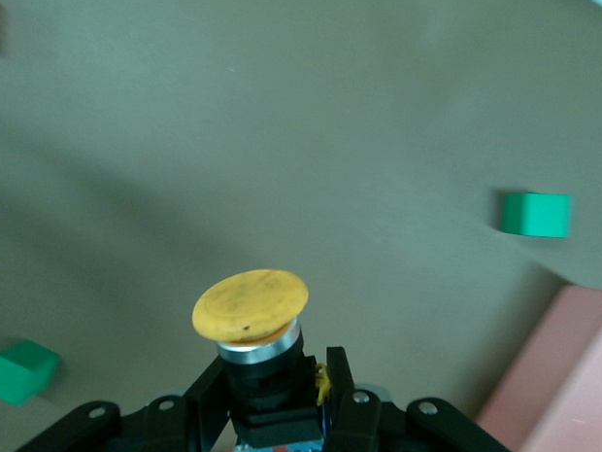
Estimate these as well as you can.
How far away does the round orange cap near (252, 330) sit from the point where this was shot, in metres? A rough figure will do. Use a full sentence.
Along the camera's viewing axis, the round orange cap near (252, 330) is 0.12 m out.

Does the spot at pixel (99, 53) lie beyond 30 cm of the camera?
Yep.

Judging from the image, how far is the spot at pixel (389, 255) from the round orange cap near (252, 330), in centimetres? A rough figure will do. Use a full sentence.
The direct distance between the spot at pixel (389, 255) and the round orange cap near (252, 330) works out to 38 cm.

